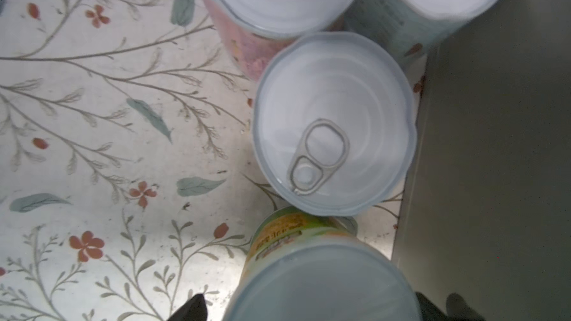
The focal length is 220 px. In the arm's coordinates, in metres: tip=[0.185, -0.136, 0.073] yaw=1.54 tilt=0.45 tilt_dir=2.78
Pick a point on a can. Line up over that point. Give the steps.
Can: at (258, 28)
Where the gripper would land: (290, 253)
Error right in the picture ≈ -0.018 m
Error up in the picture ≈ 0.112 m
Picture right, in the arm's axes = (cos(yaw), sin(yaw)) = (cos(1.54), sin(1.54)) = (0.031, 1.000)
Picture up, in the arm's axes = (-sin(yaw), cos(yaw)) = (-1.000, 0.031)
Move = error right · picture right + error up · picture up = -0.018 · (0.031, 1.000) + 0.112 · (-1.000, 0.031) = (-0.113, -0.015) m
Target = tip + move = (0.185, -0.136) + (-0.113, -0.015) = (0.072, -0.151) m
Length of the move = √((-0.113)² + (-0.015)²) = 0.114 m
Lined up before the move (within 0.02 m)? 0.114 ≥ 0.02, so no
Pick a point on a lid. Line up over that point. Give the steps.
Lid: at (334, 131)
Where the gripper would land: (290, 253)
Error right in the picture ≈ 0.015 m
Error up in the picture ≈ 0.072 m
Picture right, in the arm's axes = (cos(yaw), sin(yaw)) = (cos(1.54), sin(1.54)) = (0.031, 1.000)
Picture up, in the arm's axes = (-sin(yaw), cos(yaw)) = (-1.000, 0.031)
Move = error right · picture right + error up · picture up = 0.015 · (0.031, 1.000) + 0.072 · (-1.000, 0.031) = (-0.072, 0.017) m
Target = tip + move = (0.185, -0.136) + (-0.072, 0.017) = (0.113, -0.119) m
Length of the move = √((-0.072)² + 0.017²) = 0.074 m
Lined up before the move (within 0.02 m)? 0.074 ≥ 0.02, so no
